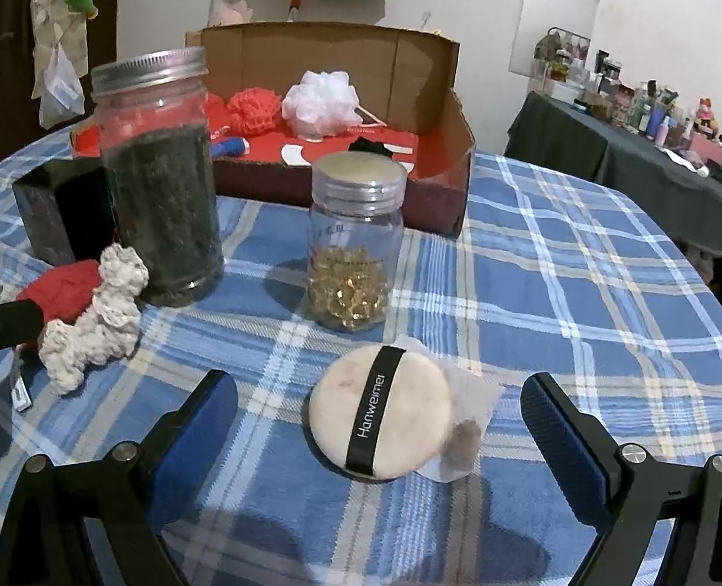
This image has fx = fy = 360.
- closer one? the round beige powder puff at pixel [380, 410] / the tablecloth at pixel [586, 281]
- The round beige powder puff.
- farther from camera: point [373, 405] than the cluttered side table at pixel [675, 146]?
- No.
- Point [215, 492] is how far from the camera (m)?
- Around 0.110 metres.
